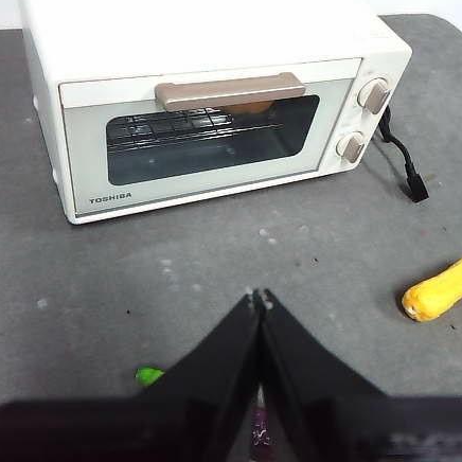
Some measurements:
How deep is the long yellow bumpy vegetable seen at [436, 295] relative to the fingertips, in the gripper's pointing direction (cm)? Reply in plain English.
Approx. 34.5 centimeters.
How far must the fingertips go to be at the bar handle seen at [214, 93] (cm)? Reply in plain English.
I estimate 32.1 centimeters.
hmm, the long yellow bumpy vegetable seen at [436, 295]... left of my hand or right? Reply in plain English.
Right, no doubt.
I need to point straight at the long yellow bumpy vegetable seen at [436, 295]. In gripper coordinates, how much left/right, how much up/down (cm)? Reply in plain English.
The gripper should go 18.7 centimeters right and 19.6 centimeters down.
